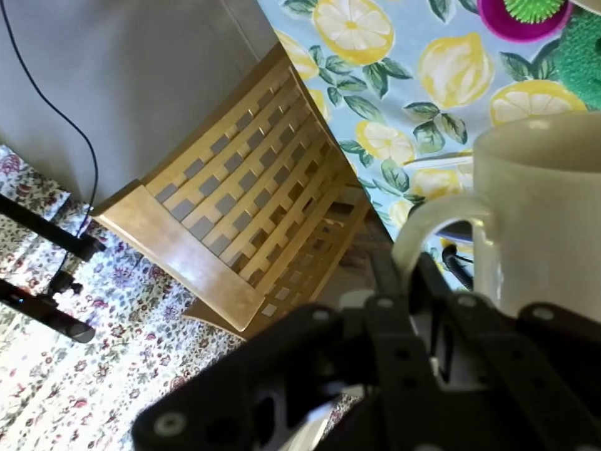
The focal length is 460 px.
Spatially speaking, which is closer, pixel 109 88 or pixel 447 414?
pixel 447 414

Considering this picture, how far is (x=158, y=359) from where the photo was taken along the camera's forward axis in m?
1.55

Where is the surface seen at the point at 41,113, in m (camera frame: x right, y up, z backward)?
(-0.666, 0.289, -1.214)

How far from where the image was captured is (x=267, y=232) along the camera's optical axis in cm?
102.4

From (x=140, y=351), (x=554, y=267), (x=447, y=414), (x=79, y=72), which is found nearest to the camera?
(x=447, y=414)

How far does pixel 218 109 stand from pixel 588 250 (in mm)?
818

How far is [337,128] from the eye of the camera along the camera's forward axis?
571 mm

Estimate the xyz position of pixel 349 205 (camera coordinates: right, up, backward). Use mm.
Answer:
(159, 64, -1493)

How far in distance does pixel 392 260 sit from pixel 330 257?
1.22 metres

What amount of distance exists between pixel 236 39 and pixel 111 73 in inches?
20.89

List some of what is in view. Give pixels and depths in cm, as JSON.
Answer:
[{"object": "white mug", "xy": [600, 244], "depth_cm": 12.9}]

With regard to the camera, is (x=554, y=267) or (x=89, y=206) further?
(x=89, y=206)

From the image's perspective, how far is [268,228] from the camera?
3.365ft

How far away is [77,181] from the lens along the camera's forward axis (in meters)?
1.31

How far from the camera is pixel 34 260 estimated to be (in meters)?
1.17

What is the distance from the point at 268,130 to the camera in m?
0.98

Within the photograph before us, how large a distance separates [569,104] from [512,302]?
0.30m

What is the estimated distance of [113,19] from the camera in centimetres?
133.4
